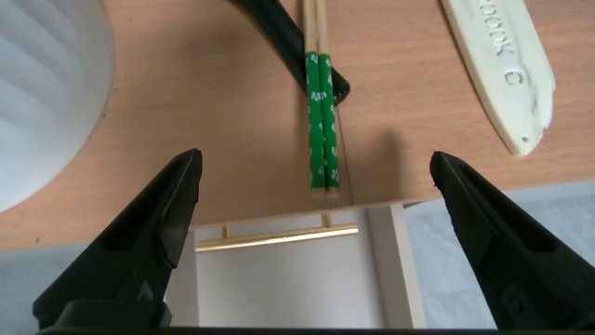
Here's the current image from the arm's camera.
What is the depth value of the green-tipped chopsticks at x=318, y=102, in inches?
about 6.3 in
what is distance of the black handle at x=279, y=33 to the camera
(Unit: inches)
about 6.9 in
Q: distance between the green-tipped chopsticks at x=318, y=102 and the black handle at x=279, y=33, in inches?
about 2.0 in
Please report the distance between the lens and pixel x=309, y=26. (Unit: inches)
about 6.9 in
